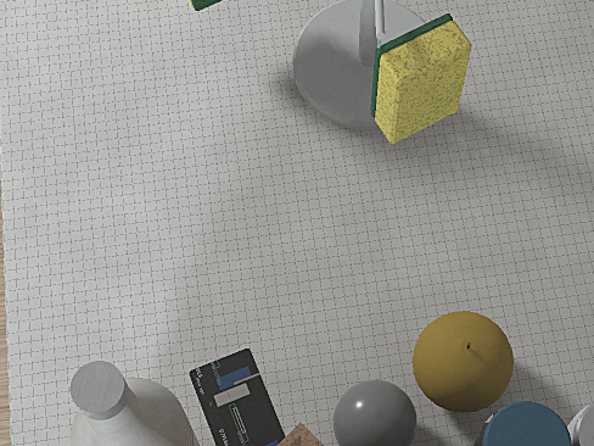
Depth to pixel column 330, row 33, please. [millimeters] No need to be exact.
Answer:
1097 mm
How far away from the viewer does the card near column 236, row 407 sit? [millimeters] No need to be exact.
Answer:
973 mm
How much distance separates the camera from pixel column 453, row 81? [millimeters] No need to be exact.
Answer:
846 mm
